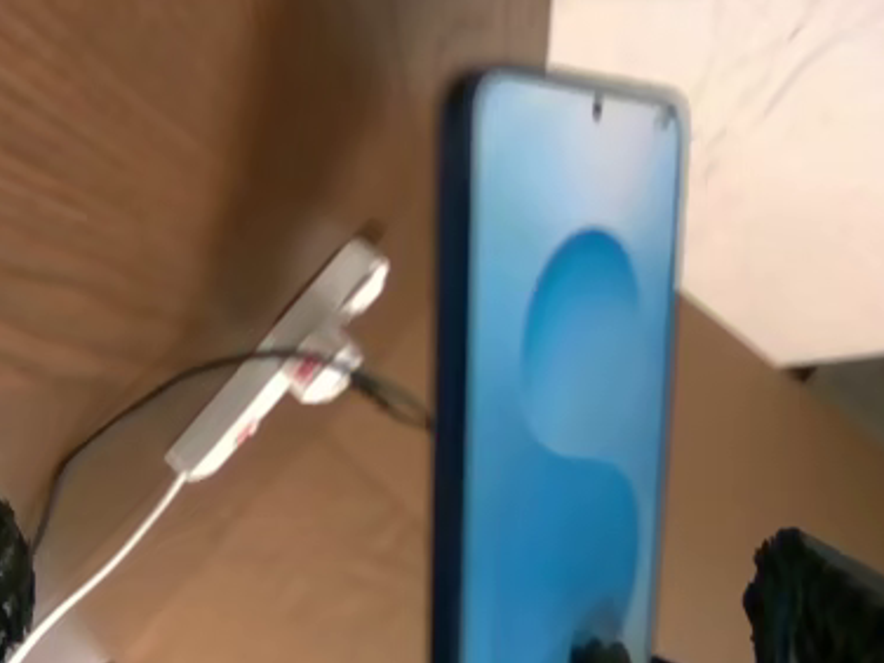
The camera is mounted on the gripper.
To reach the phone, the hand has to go right.
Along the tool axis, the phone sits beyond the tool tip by 6 cm.
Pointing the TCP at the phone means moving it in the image up.
